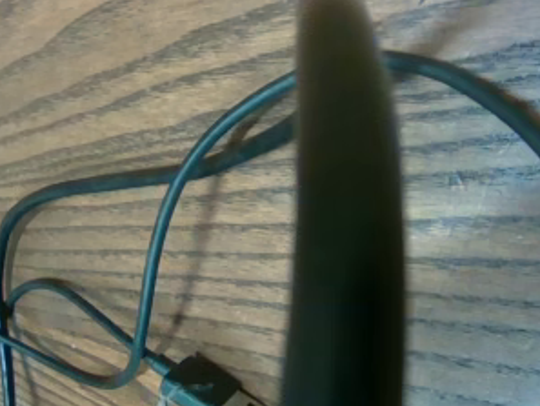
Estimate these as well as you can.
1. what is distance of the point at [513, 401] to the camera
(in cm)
about 12.5 centimeters
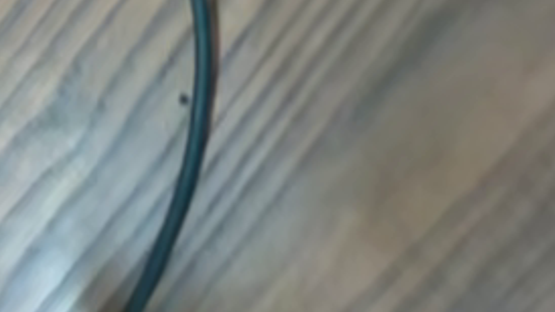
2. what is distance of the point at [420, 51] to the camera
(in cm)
about 15.6 centimeters
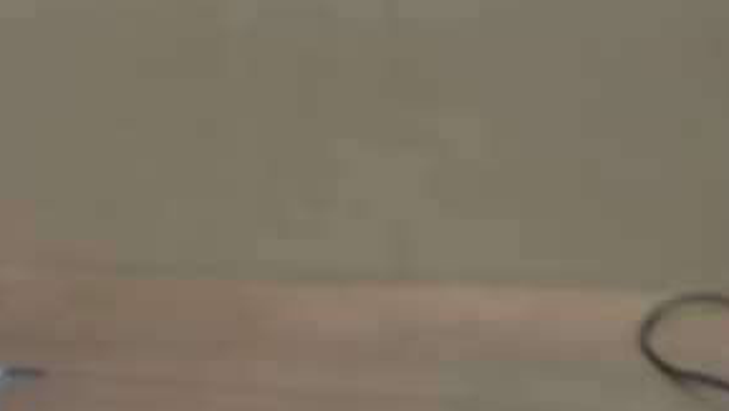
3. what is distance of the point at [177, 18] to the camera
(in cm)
about 67.6 centimeters
